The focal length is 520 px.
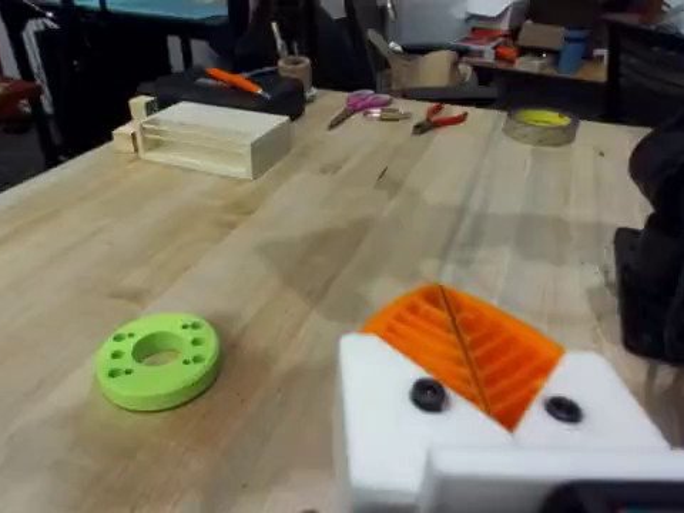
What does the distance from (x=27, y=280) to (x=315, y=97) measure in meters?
0.646

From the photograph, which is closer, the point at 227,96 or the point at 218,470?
the point at 218,470

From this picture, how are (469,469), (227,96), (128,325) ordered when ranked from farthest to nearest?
(227,96), (128,325), (469,469)

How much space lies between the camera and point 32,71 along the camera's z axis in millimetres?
2101

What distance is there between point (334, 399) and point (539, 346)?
24.3 centimetres

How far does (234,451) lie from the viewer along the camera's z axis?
0.327 metres

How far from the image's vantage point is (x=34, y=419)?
0.341m

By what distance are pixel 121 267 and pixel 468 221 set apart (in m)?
0.370

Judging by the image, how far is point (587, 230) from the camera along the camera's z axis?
1.897 feet

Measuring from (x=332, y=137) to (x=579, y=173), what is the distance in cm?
35.1

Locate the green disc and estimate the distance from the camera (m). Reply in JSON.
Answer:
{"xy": [160, 361], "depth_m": 0.387}

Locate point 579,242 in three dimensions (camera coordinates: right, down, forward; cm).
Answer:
(24.6, -1.4, 55.5)

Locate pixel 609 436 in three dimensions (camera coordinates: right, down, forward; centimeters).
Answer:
(5.7, 3.8, 11.3)

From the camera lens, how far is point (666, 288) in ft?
1.486

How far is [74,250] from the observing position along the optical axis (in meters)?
0.521

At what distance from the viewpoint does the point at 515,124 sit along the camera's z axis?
31.81 inches

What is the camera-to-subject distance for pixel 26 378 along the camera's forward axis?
1.222 ft

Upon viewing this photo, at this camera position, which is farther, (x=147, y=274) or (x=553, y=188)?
(x=553, y=188)
